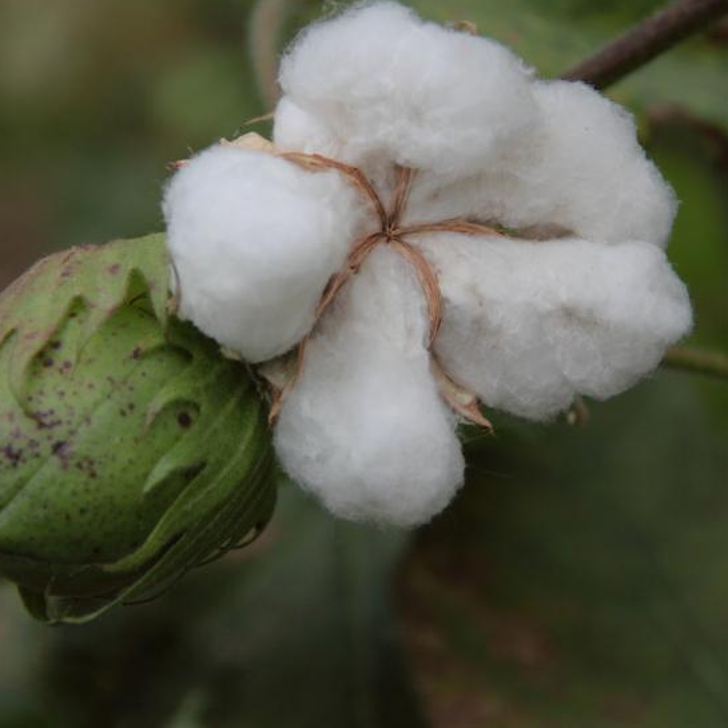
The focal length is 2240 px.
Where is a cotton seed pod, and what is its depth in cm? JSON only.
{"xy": [96, 436], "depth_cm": 29.0}
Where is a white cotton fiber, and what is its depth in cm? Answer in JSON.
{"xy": [373, 405], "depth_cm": 28.9}
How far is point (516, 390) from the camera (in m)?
0.30
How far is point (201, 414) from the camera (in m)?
0.29
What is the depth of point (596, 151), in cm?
30.0
